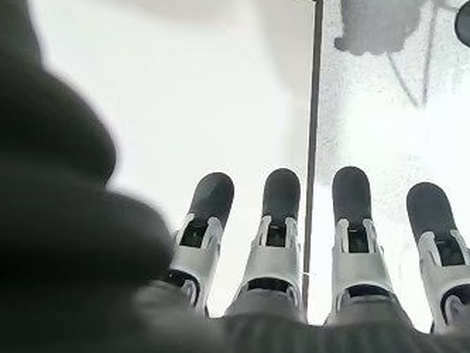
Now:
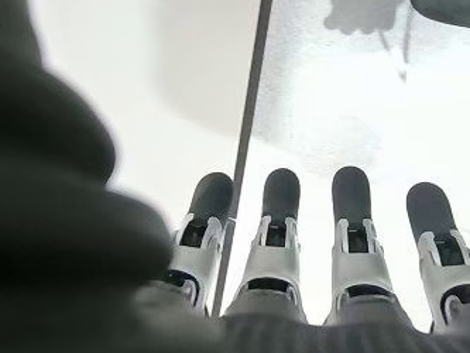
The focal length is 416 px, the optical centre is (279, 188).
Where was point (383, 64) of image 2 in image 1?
[438, 100]
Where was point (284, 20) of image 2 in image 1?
[333, 74]
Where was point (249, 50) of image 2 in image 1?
[306, 108]
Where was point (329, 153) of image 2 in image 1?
[395, 194]
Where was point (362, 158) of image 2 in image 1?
hidden
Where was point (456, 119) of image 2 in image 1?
out of view
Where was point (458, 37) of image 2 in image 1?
out of view
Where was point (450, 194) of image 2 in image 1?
out of view
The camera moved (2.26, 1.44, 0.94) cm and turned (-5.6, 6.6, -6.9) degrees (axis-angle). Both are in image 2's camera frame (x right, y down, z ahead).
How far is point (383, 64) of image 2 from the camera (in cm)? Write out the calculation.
Same point in image 1: (438, 100)
Lens distortion: small
Corrected for the turn = (438, 100) rotated by (5.6, -6.6, 6.9) degrees = (400, 78)
Shift in x = 400 - 383 = 17 px
Pixels from centre = 400 - 279 = 121 px
Depth = (focal length · move right - pixels from centre · move ahead) / shift = (416 · 2.26 - 121 · 0.94) / 17 = (940.16 - 113.74) / 17 = 826.42 / 17 = 48.6 cm
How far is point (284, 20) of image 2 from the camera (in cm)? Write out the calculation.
Same point in image 1: (333, 74)
Lens distortion: small
Corrected for the turn = (333, 74) rotated by (5.6, -6.6, 6.9) degrees = (302, 35)
Shift in x = 302 - 284 = 18 px
Pixels from centre = 302 - 279 = 23 px
Depth = (focal length · move right - pixels from centre · move ahead) / shift = (416 · 2.26 - 23 · 0.94) / 18 = (940.16 - 21.62) / 18 = 918.54 / 18 = 51.0 cm
